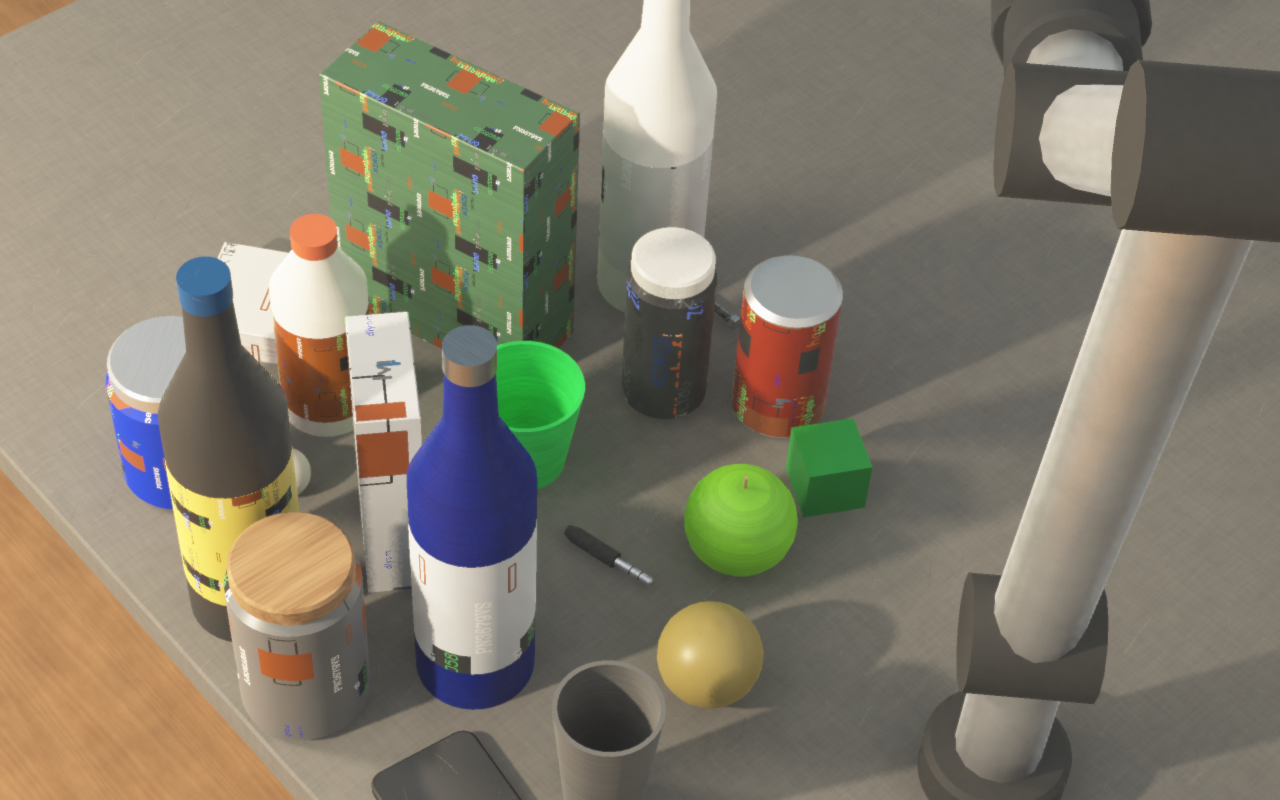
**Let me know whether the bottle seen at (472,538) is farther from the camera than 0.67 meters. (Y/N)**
Y.

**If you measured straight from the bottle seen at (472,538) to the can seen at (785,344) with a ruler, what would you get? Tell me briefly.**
approx 0.31 meters

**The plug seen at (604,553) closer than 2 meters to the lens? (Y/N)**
Y.

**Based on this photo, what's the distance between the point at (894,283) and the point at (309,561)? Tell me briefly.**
Approximately 0.56 meters.

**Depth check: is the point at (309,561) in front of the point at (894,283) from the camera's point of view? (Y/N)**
Y.

